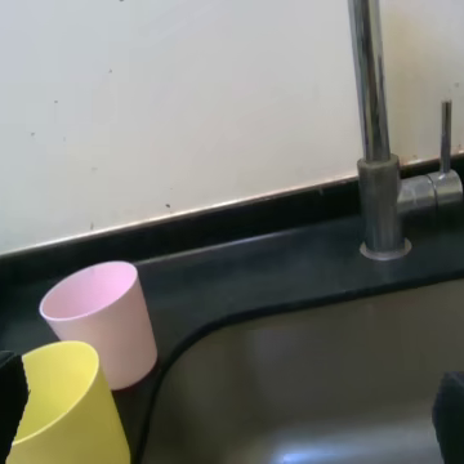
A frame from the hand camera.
Which way is the pink cup, left or right of the gripper jaws?
Answer: left
What's the range from the camera to the pink cup?
Answer: 31 cm
